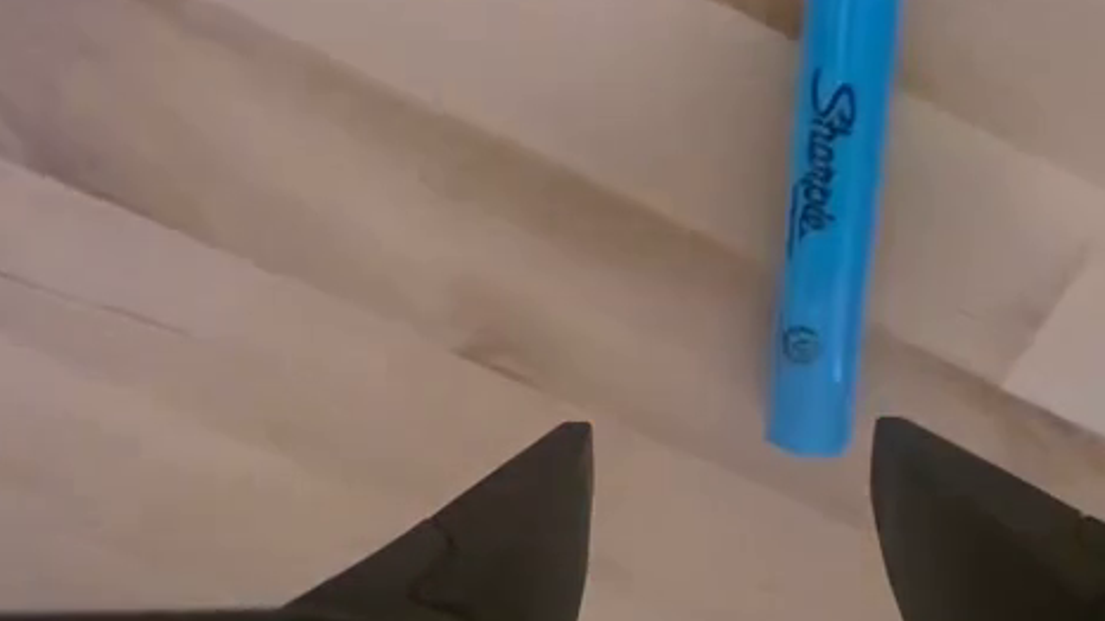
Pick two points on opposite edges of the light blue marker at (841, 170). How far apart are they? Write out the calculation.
Actual span ~ 1.6 cm
Edges: (793, 167), (880, 174)
Span in pixels = sqrt((880 - 793)**2 + (174 - 167)**2) = 87 px
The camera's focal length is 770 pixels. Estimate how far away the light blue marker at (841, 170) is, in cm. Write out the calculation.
Distance from the camera = focal length * actual span / span in pixels = 770 * 1.6 / 87 = 14.2 cm
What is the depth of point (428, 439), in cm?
18.8
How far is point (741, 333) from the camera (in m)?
0.169
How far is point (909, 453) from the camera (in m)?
0.092
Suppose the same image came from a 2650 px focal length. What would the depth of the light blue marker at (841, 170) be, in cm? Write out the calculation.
Distance from the camera = focal length * actual span / span in pixels = 2650 * 1.6 / 87 = 48.7 cm
